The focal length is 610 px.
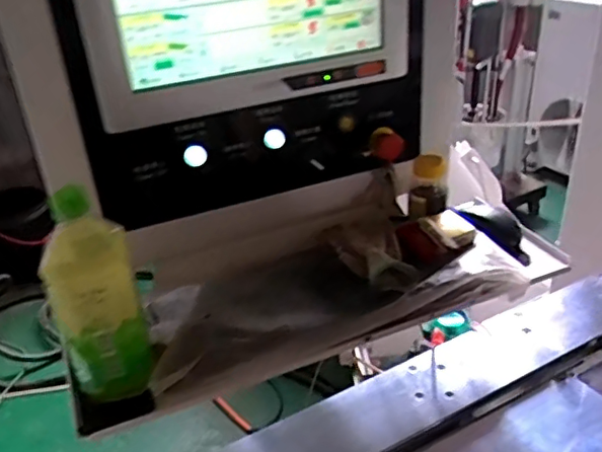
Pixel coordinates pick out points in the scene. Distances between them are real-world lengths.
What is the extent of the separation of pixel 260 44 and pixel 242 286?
0.307m

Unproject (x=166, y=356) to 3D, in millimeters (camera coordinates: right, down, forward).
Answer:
(-134, 130, 604)

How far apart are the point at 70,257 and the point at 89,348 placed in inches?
3.78

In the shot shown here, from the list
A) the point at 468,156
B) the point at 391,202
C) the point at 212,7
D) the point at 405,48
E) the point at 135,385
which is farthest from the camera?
the point at 468,156

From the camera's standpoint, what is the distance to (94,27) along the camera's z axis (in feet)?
2.204

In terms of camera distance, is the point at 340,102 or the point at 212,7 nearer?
the point at 212,7

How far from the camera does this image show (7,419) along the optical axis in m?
2.010

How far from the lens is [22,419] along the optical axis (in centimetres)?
200.2

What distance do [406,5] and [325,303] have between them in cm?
38.6

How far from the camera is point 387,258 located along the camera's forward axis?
75.6cm

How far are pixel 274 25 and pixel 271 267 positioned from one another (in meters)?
0.300

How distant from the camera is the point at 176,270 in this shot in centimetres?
95.7

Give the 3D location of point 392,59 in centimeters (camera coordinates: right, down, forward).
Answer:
(12.6, -22.9, 83.0)

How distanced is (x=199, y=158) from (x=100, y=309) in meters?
0.273

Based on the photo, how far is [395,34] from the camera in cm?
79.9

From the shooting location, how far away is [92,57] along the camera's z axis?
2.222 ft

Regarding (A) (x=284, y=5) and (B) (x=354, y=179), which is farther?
(B) (x=354, y=179)

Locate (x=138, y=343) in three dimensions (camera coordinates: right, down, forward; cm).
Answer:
(-16.8, 12.1, 62.5)

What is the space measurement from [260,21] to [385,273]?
344 millimetres

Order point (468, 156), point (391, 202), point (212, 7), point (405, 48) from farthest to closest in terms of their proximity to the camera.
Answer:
point (468, 156) > point (391, 202) > point (405, 48) > point (212, 7)

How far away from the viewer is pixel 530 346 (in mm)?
919

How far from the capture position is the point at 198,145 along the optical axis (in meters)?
0.772

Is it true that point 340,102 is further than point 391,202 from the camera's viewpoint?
No
